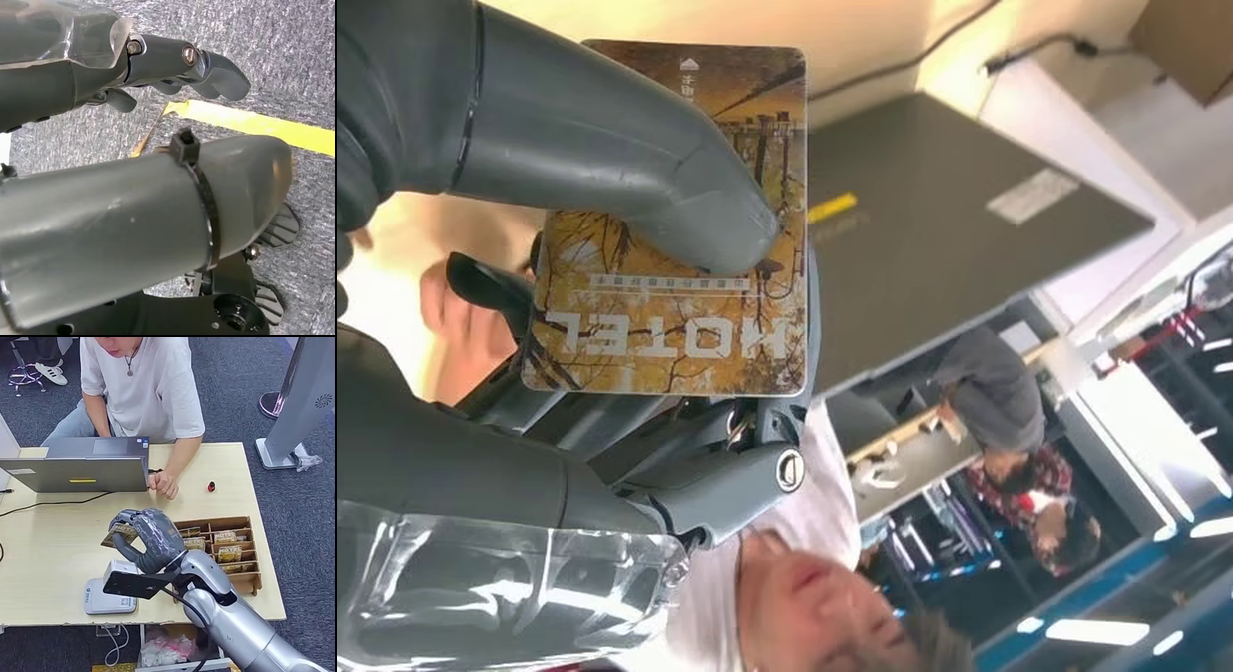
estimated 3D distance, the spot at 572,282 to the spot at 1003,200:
34.6 centimetres
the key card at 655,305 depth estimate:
12.0 centimetres
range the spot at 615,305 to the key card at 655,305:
0.8 centimetres
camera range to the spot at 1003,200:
40.2 centimetres
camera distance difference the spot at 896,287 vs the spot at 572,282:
24.0 centimetres
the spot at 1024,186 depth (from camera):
40.8 centimetres
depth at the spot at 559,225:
12.1 centimetres
